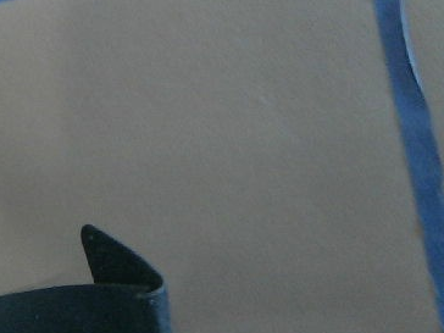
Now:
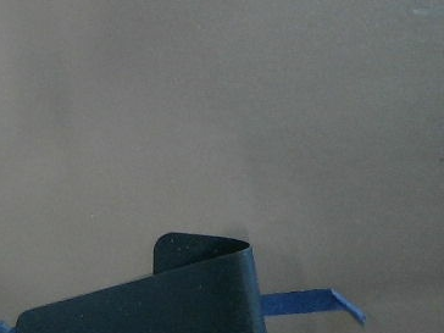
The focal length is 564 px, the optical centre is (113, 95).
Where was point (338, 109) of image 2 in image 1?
out of view
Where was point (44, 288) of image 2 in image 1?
out of view
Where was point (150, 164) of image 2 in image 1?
out of view
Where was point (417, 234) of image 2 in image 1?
out of view
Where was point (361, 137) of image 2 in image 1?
out of view
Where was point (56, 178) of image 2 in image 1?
out of view
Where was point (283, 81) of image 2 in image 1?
out of view
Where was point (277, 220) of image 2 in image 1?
out of view
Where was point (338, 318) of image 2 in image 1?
out of view
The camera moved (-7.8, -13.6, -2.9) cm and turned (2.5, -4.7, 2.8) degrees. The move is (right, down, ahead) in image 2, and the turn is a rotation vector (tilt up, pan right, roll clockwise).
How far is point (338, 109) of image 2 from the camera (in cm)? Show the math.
Same point in image 1: out of view, so can't triangulate
Depth by eye ≈ 26.2 cm
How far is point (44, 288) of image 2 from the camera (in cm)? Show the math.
Same point in image 1: out of view, so can't triangulate
Depth by eye ≈ 31.6 cm
